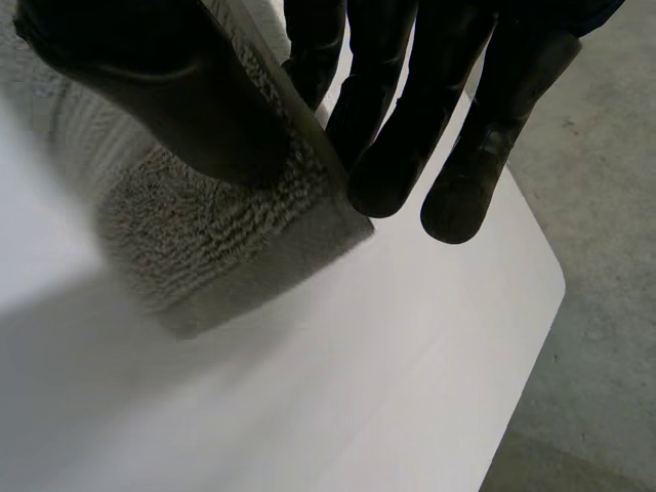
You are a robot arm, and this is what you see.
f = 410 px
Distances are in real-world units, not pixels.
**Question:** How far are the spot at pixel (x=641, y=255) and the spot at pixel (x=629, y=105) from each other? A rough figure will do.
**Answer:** 22 cm

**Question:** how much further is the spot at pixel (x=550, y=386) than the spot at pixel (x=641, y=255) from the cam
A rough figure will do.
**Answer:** 17 cm

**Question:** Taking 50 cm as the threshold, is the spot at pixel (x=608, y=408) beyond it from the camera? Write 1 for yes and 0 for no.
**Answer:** 1

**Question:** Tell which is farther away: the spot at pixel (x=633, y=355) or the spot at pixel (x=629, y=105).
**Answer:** the spot at pixel (x=633, y=355)

